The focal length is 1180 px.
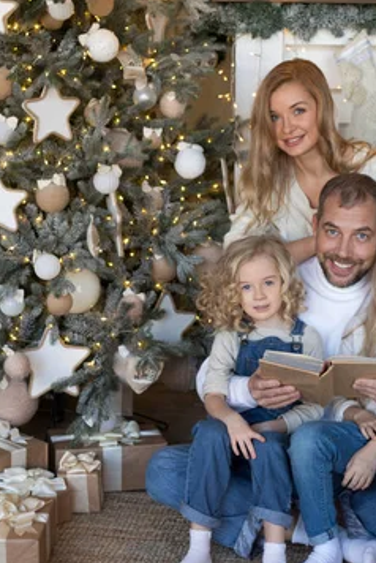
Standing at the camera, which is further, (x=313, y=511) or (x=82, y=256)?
(x=82, y=256)

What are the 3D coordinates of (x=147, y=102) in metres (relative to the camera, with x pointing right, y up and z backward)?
(-0.11, 0.49, -3.23)

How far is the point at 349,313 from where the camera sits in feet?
9.20

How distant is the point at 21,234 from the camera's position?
314 cm

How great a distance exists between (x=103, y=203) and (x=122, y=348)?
1.34 feet

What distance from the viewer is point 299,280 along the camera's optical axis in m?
2.78

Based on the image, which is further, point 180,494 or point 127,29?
point 127,29

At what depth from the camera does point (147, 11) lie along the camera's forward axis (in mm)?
3331

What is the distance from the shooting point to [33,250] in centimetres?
311

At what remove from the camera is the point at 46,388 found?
3144 millimetres

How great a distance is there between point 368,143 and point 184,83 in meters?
0.58

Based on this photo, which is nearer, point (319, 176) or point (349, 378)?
point (349, 378)

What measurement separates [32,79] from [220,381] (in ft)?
3.26

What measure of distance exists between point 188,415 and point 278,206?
1.04m

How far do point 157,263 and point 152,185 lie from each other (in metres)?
0.24

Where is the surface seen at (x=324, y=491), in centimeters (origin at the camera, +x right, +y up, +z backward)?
(30, -45, -256)

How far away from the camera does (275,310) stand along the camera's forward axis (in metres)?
2.76

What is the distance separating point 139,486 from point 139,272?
1.89 feet

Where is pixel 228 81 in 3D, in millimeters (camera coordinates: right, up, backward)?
(148, 738, -4316)

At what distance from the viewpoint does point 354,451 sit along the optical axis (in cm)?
264

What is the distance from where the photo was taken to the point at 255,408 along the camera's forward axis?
2.78 m
